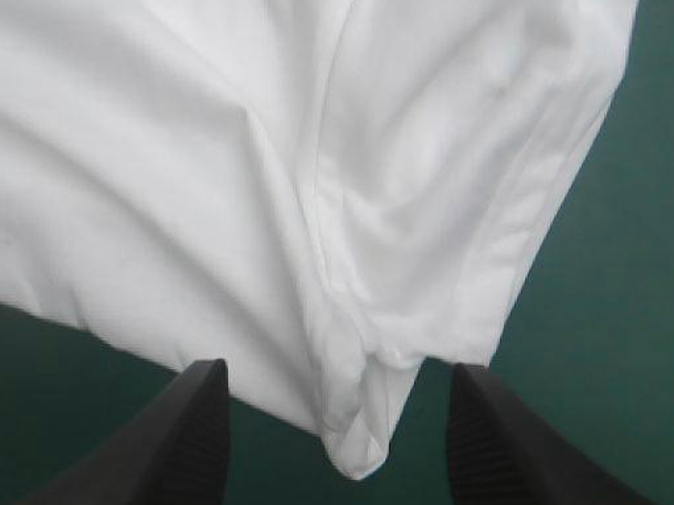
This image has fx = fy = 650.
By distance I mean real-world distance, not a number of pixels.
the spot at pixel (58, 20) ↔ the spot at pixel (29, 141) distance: 0.05 m
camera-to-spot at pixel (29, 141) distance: 0.28 m
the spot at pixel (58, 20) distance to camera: 0.27 m
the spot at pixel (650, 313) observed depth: 0.26 m
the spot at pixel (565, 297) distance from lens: 0.26 m
